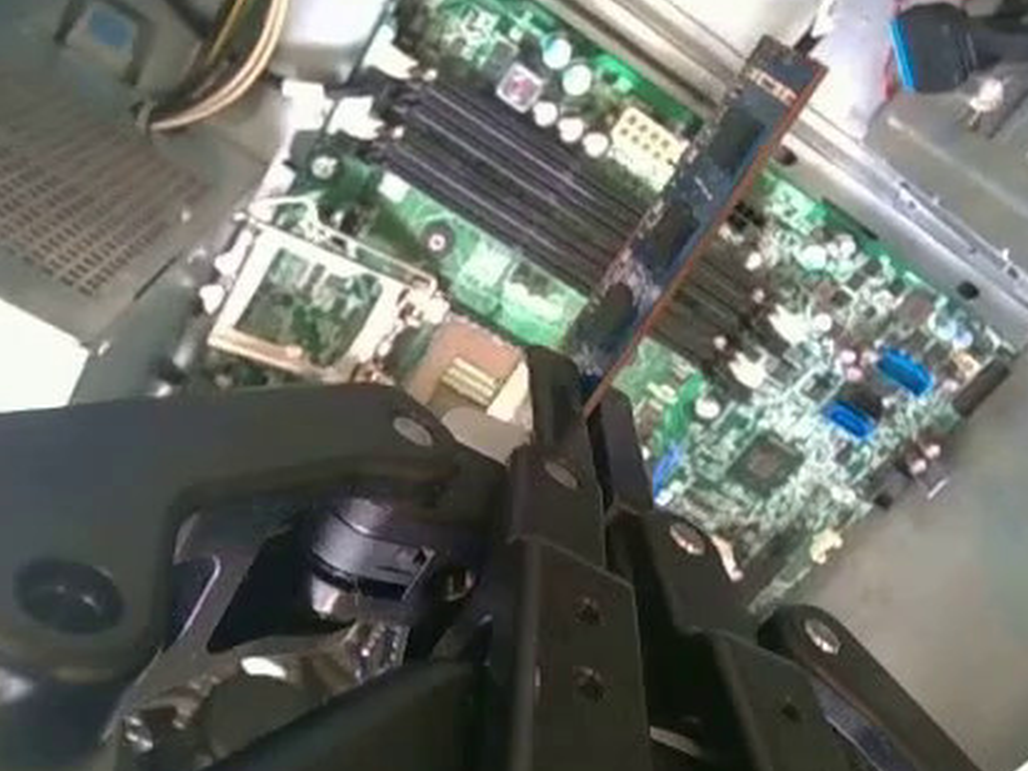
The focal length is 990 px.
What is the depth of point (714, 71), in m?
0.32
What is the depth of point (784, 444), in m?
0.37
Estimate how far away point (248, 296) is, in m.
0.32
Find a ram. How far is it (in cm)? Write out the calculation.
Location: (694, 196)
Edge pixels: (584, 368), (796, 53)
Size in the image = √((796 - 584)² + (368 - 53)²) = 380 px
True size ≈ 5.5 cm
Depth = focal length × true size / size in the image = 990 × 5.5 / 380 = 14.3 cm
